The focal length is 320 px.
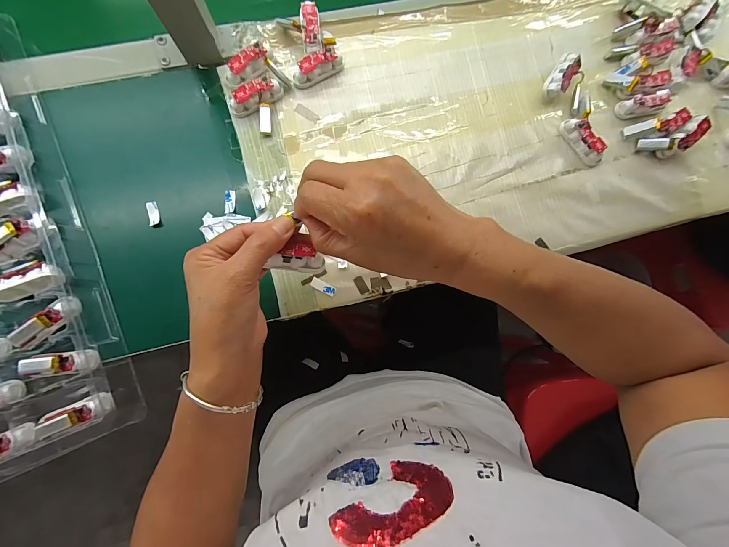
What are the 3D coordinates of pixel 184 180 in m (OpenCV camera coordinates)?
(-0.198, -0.103, 0.353)

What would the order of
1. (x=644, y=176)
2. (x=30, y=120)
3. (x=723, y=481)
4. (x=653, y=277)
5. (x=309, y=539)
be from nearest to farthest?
(x=723, y=481) → (x=309, y=539) → (x=30, y=120) → (x=644, y=176) → (x=653, y=277)

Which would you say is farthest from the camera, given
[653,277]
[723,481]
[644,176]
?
[653,277]

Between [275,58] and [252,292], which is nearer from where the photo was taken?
[252,292]

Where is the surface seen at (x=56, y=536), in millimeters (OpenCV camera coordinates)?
(-963, 819, 1005)

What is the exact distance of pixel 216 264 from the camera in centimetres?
23.8

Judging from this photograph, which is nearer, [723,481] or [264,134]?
[723,481]

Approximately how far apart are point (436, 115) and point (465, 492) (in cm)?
37.4

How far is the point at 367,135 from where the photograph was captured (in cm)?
36.9

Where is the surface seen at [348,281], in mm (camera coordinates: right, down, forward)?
(-18, 8, 347)

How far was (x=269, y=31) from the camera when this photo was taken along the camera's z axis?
36.9cm

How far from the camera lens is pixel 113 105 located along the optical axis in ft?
1.177

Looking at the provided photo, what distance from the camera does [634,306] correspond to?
9.14 inches

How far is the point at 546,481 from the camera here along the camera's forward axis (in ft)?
0.769

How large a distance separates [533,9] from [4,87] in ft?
1.960

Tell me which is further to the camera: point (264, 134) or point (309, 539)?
point (264, 134)

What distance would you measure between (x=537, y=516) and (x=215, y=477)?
0.778ft

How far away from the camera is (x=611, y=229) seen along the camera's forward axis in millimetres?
378

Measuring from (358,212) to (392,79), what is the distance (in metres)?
0.273

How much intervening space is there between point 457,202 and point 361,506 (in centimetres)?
30.5

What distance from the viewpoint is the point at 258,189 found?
0.351 m

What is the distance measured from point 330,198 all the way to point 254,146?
0.695 ft

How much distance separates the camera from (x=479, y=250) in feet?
0.718
